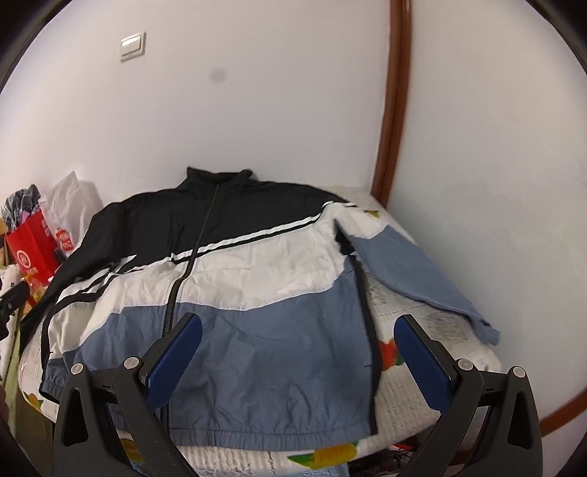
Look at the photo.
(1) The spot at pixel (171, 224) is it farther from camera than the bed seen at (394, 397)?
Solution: Yes.
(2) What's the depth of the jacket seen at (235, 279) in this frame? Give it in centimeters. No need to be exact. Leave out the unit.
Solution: 36
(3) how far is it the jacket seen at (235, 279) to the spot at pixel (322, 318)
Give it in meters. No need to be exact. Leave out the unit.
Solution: 0.16
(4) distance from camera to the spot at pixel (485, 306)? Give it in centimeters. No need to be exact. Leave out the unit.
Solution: 35
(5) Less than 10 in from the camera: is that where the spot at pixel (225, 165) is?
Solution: No.
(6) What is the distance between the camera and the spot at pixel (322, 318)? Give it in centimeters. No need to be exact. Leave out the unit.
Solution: 30
